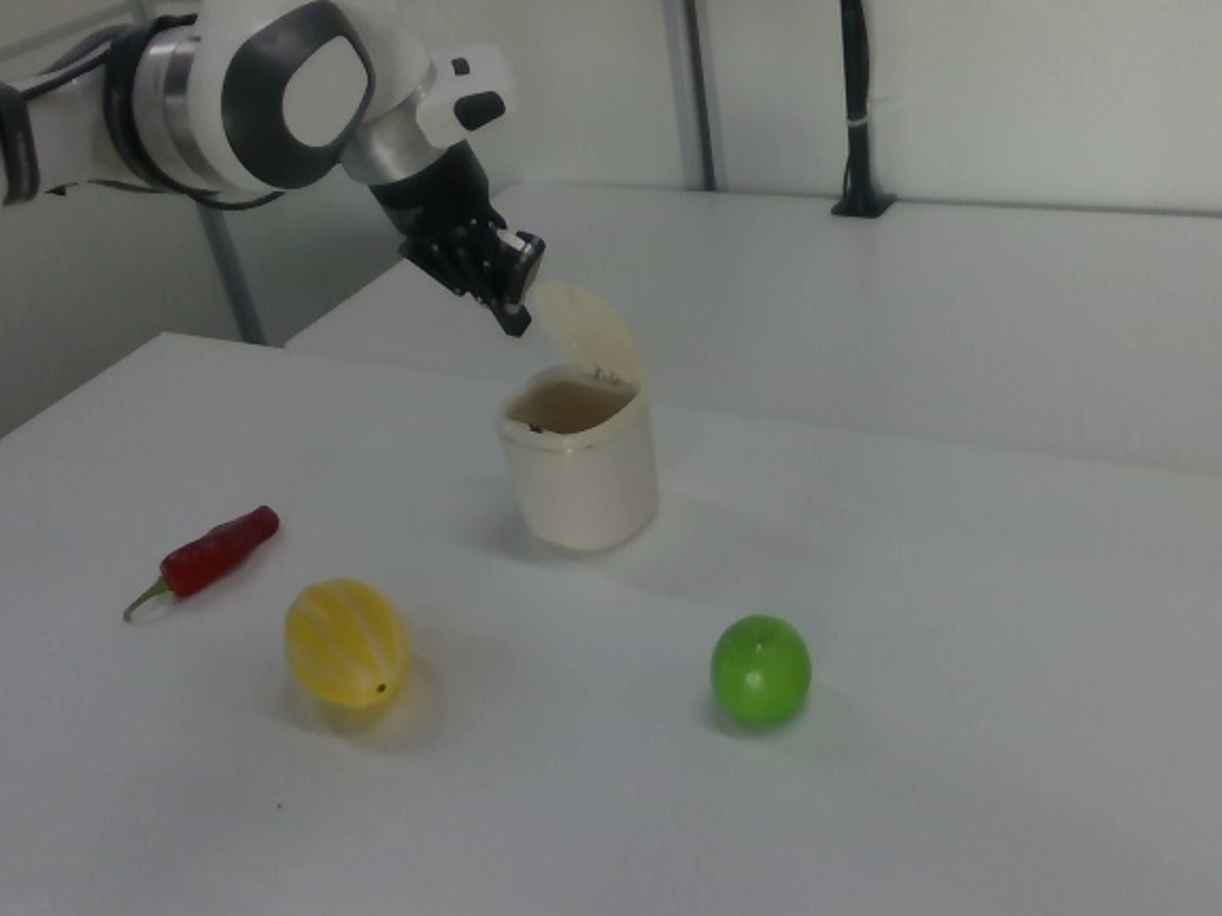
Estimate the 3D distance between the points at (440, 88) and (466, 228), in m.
0.109
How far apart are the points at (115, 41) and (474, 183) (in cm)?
23.6
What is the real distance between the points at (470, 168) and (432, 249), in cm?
7.9
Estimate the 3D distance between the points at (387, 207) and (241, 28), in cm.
18.4
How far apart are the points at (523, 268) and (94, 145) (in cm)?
28.5
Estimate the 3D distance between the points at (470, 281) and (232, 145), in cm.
26.3
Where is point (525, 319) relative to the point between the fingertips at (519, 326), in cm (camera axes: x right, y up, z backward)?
0.7, 0.3, 1.6
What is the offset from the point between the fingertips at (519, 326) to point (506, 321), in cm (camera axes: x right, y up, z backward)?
-0.7, 0.1, 1.9
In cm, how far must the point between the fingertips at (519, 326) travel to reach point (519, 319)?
2.2
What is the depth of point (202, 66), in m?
0.717
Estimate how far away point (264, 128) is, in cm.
71.9
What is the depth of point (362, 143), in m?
0.826
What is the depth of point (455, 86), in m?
0.832
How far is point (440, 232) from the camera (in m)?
0.891
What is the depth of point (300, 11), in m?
0.739
